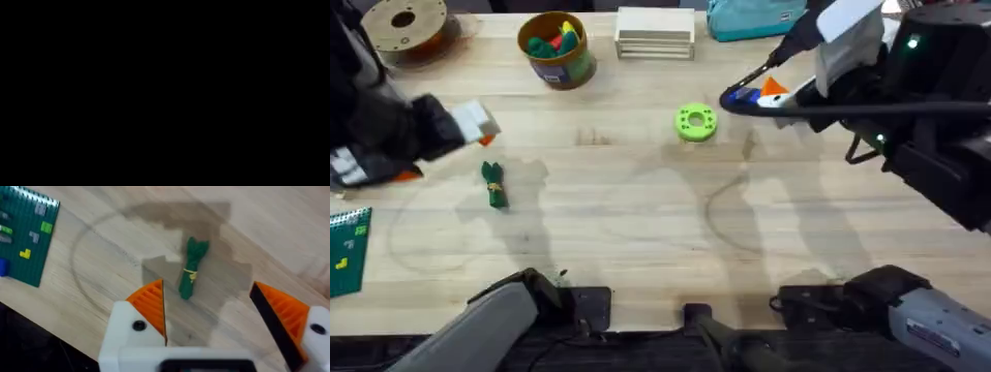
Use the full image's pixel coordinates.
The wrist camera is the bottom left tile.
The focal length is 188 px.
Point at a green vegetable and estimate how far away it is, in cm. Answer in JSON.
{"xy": [192, 267], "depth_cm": 30.3}
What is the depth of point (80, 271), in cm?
33.7
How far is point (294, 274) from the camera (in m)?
0.316
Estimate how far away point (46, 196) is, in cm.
31.0
